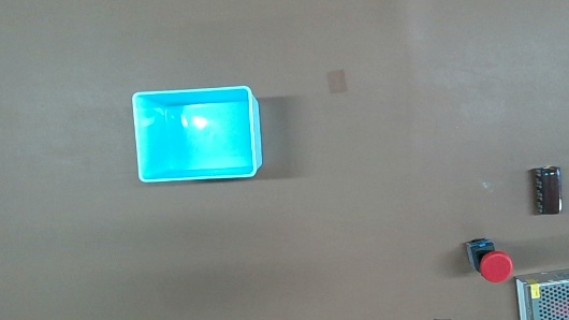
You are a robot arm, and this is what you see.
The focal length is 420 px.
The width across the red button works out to 38 mm.
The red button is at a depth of 495 mm.
